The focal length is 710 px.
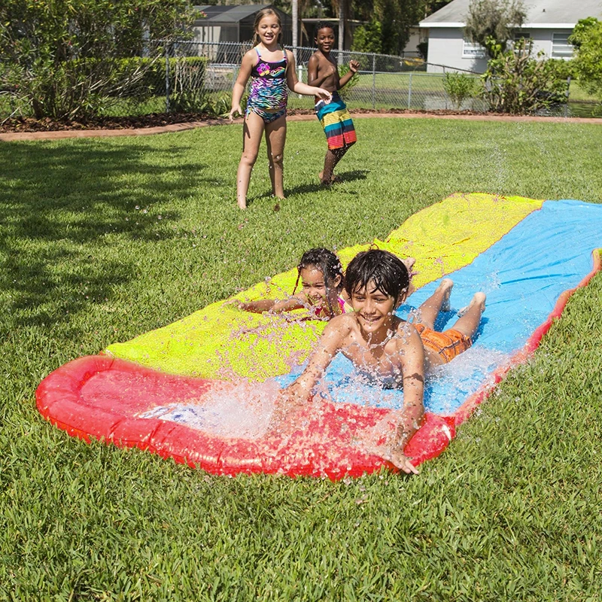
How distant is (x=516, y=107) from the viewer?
19.2 m

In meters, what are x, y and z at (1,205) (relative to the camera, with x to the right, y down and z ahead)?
(-2.94, -0.93, 6.96)

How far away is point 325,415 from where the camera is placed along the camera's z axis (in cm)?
303

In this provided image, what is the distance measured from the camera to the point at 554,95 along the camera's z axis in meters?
19.6

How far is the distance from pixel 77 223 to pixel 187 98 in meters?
10.4

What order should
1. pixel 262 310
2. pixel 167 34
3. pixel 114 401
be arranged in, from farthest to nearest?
pixel 167 34 > pixel 262 310 > pixel 114 401

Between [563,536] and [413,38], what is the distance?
64860mm

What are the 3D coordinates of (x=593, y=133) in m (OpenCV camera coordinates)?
(6.02, -3.45, 14.64)

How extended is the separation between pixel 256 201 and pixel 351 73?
2.12m

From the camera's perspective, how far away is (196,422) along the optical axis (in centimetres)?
315

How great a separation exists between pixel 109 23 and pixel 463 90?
10.9m

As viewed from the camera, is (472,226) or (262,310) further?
(472,226)

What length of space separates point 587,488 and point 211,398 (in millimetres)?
1691

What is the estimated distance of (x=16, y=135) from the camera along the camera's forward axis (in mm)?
11578

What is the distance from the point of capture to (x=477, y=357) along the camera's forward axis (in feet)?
12.6

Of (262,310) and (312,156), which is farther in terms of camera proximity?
(312,156)

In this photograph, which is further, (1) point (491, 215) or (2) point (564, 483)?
(1) point (491, 215)

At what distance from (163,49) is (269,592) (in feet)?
45.8

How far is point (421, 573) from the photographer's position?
7.44ft

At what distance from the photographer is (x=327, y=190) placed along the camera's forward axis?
27.3 ft

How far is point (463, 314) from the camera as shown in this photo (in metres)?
4.49

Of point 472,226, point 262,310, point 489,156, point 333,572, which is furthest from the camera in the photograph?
point 489,156

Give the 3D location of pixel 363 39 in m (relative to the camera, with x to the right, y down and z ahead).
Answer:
(4.15, -17.27, 46.97)
